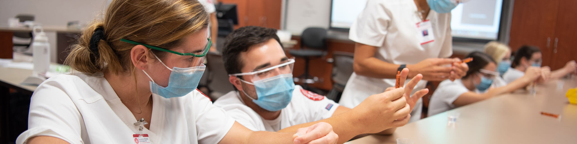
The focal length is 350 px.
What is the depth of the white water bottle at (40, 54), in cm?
206.1
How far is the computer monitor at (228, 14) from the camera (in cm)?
438.7
